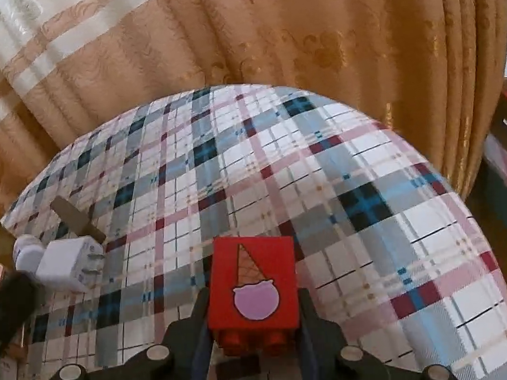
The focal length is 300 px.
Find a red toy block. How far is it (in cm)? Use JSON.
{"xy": [254, 302], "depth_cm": 10.0}
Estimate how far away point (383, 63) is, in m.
0.47
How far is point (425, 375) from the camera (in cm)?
6.4
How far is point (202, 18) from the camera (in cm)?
33.2
